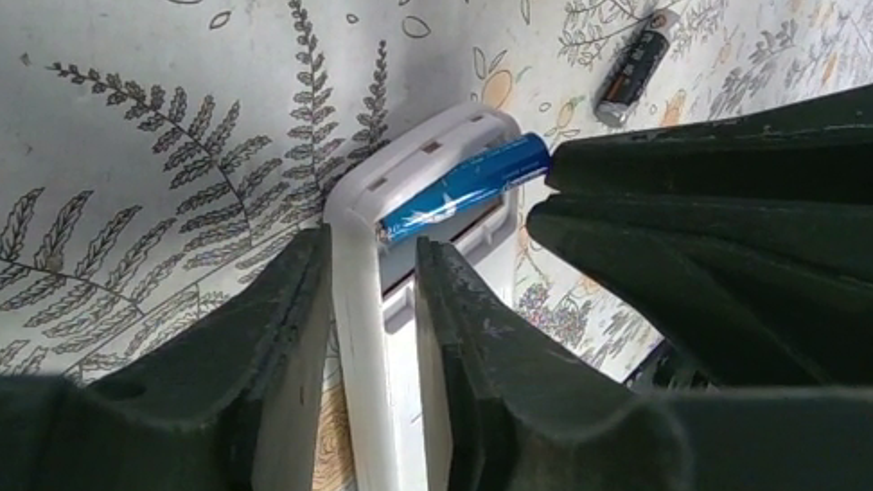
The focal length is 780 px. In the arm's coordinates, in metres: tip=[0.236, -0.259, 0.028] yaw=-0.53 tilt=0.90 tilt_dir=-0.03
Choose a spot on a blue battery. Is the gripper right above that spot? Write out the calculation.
Blue battery: at (514, 162)
Spot straight below the gripper: (356, 249)
Gap right in the image ≈ 0.041 m
Gap up in the image ≈ 0.005 m
Image right, in the arm's axes = (cos(yaw), sin(yaw)) = (cos(-0.53), sin(-0.53)) = (0.863, -0.506)
Image up, in the arm's axes = (-sin(yaw), cos(yaw)) = (0.506, 0.863)
Move = gap right * image right + gap up * image up = 0.041 * (0.863, -0.506) + 0.005 * (0.506, 0.863) = (0.038, -0.016) m
Goal = tip + move = (0.236, -0.259) + (0.038, -0.016) = (0.274, -0.275) m
Distance to move = sqrt(0.038^2 + (-0.016)^2) = 0.041 m
Lined up (within 0.02 m)? 0.041 >= 0.02, so no
